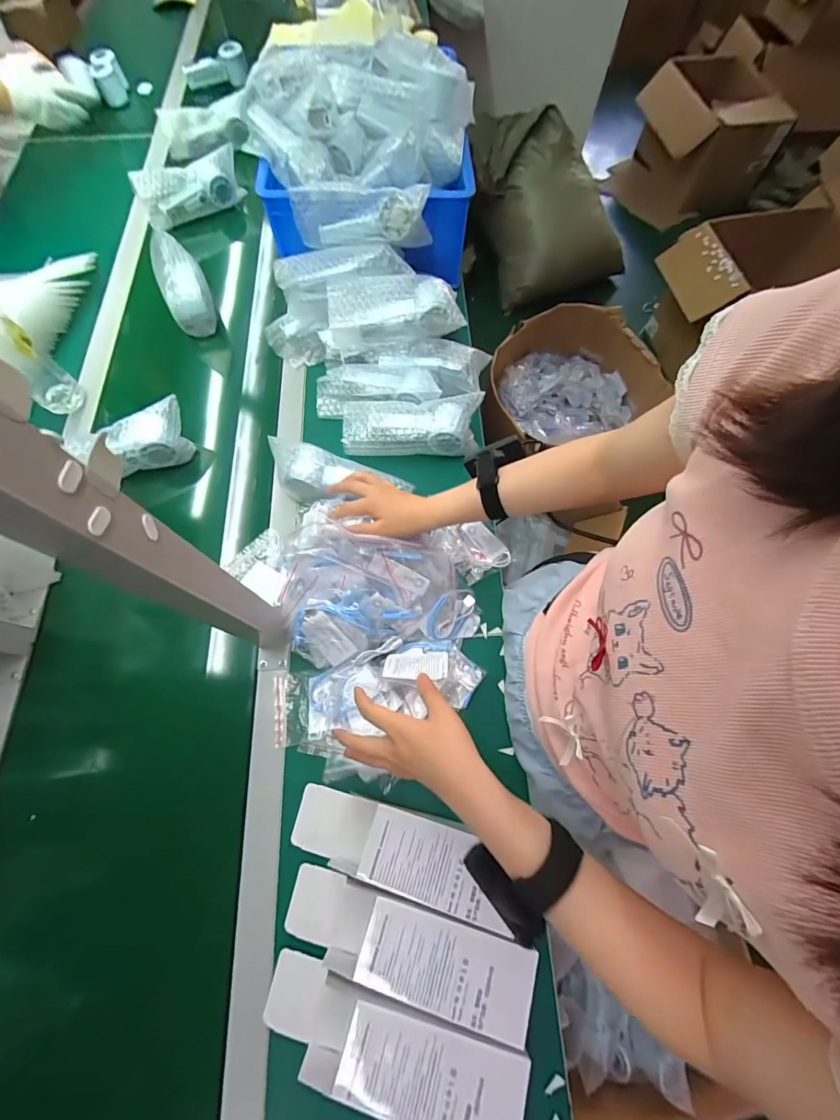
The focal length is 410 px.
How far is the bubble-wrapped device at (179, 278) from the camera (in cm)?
73.8
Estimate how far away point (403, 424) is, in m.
0.60
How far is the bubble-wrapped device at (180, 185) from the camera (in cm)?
83.1
